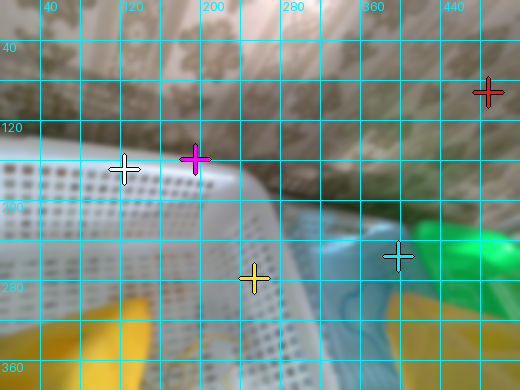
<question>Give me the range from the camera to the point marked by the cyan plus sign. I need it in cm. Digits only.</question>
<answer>46.5</answer>
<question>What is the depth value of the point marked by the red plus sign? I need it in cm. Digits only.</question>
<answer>42.5</answer>
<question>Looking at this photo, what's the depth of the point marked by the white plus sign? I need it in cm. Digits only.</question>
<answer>26.0</answer>
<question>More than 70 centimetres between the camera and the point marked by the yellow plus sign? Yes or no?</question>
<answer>No.</answer>
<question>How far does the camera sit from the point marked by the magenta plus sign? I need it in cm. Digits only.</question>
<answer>29.6</answer>
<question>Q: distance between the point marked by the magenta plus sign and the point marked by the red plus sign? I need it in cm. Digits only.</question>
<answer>40.5</answer>
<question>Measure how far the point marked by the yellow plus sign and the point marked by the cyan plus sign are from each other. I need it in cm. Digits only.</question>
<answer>26.6</answer>
